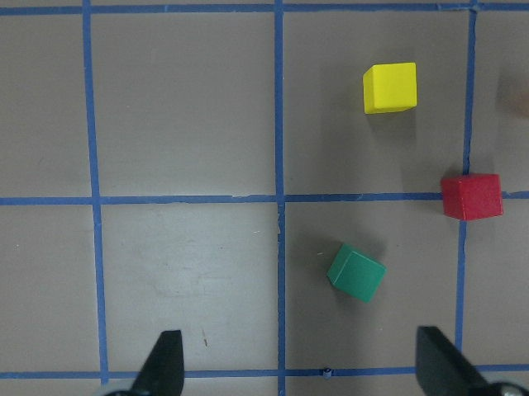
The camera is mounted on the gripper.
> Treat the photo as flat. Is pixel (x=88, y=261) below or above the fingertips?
In the photo, pixel (x=88, y=261) is above the fingertips.
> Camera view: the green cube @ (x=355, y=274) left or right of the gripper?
The green cube @ (x=355, y=274)? right.
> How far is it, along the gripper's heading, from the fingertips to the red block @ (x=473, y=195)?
Approx. 29.7 cm.
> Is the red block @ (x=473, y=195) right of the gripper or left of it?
Looks like right.
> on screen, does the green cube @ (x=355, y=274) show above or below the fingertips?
In the picture, the green cube @ (x=355, y=274) is above the fingertips.
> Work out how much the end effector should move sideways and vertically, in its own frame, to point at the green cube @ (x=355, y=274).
Move the gripper 9.2 cm to the right and 6.6 cm down.
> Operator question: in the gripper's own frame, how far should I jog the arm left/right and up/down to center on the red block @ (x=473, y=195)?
The alignment correction needed for the red block @ (x=473, y=195) in the tool frame is 22.8 cm to the right and 2.9 cm up.
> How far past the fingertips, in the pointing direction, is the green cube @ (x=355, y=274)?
29.3 cm ahead.
